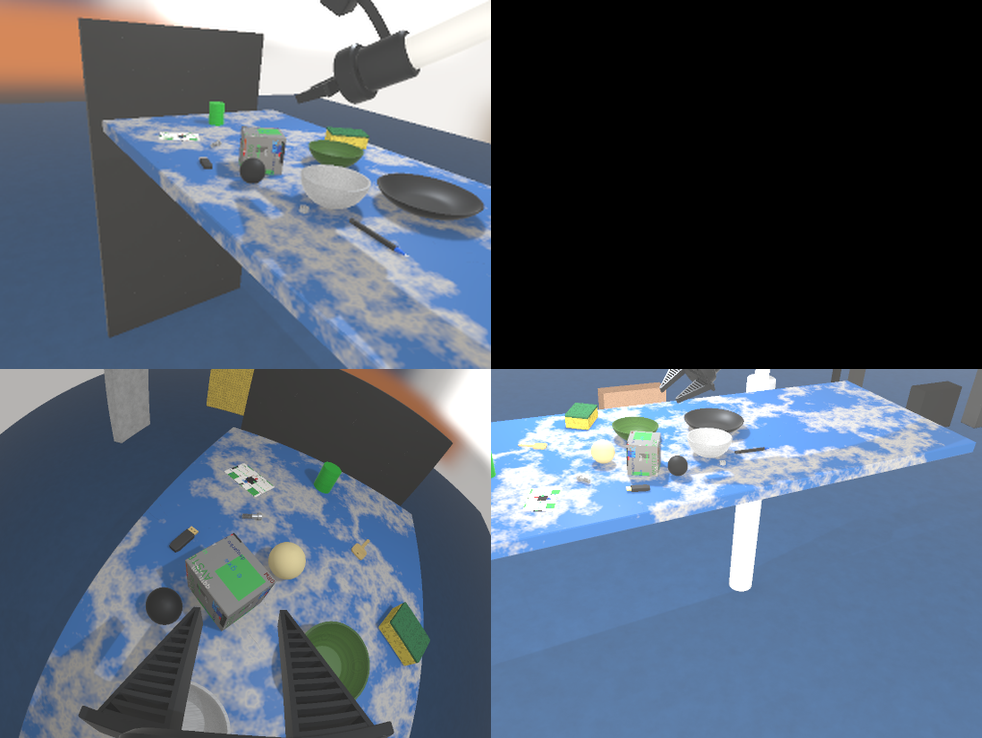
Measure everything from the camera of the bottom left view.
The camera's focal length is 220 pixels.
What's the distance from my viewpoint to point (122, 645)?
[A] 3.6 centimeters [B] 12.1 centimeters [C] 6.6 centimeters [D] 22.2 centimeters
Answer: D
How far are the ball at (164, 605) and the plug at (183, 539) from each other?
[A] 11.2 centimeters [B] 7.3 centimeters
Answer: A
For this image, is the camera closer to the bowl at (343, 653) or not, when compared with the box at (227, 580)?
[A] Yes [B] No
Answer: B
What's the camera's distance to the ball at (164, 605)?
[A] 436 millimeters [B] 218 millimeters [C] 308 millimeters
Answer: B
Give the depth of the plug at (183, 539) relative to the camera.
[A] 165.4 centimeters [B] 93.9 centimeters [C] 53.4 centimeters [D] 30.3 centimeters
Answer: D
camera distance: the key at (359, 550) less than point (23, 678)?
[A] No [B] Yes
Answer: B
